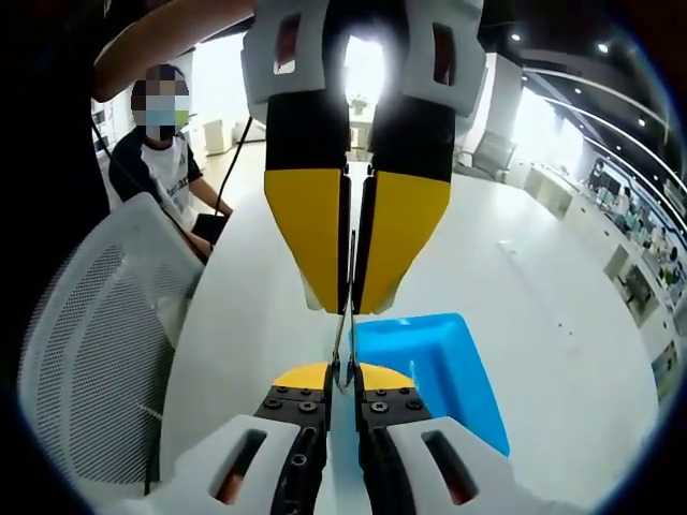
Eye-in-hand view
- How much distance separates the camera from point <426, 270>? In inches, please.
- 13.3 in
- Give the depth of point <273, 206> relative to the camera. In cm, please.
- 5.8 cm
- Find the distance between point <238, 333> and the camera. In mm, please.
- 234 mm
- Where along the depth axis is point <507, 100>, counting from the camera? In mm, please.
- 2278 mm
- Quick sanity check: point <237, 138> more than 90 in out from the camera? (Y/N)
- Y
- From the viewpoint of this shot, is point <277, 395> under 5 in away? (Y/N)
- Y
